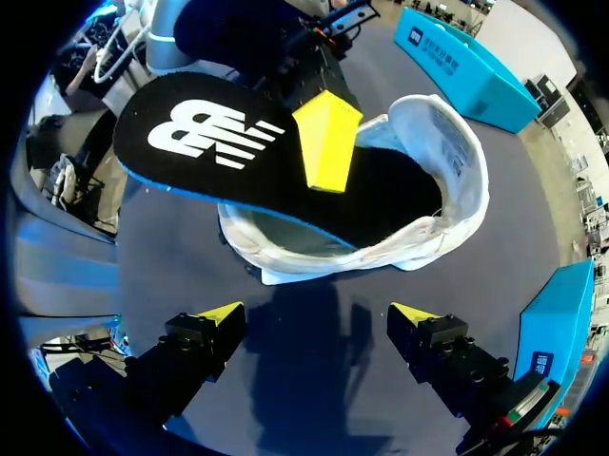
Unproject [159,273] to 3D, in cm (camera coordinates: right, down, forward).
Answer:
(-19.8, 5.0, 19.0)

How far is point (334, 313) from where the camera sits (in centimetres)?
19.4

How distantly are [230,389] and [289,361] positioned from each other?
8.8cm

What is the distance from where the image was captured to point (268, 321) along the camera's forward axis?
0.617ft

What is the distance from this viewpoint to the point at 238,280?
7.71 inches

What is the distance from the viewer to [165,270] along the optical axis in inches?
7.53

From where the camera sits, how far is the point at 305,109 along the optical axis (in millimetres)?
70

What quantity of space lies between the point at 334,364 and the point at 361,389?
0.162 feet

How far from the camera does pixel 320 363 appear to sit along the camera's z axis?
0.590ft

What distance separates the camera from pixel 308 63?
75 mm

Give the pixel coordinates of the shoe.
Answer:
(462, 169)

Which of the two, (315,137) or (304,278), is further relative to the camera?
(304,278)

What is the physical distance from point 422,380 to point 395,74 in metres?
0.478

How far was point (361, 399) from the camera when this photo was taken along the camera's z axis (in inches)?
6.67

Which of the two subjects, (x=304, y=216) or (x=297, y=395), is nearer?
(x=304, y=216)

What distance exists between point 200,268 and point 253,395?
0.161 meters

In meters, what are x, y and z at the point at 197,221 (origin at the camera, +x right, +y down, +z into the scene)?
(-0.143, -0.014, 0.207)

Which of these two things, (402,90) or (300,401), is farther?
(402,90)
